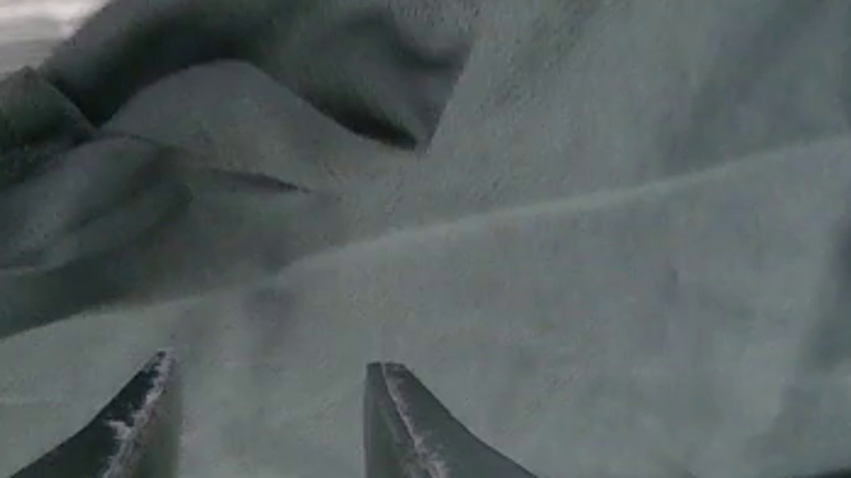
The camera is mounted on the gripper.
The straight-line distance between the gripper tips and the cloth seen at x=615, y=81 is 3 in.
